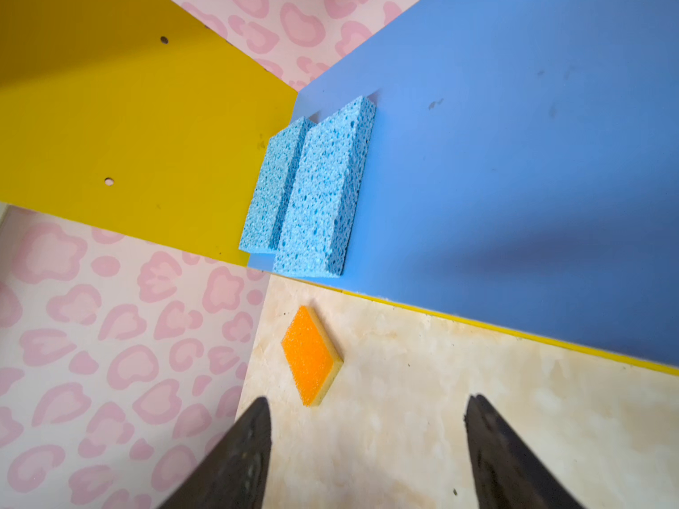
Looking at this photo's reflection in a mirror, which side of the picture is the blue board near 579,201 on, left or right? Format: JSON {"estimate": "left"}
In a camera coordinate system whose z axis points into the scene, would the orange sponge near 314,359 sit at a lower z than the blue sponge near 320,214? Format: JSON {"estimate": "no"}
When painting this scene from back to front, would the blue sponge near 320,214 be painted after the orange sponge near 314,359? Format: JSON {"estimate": "yes"}
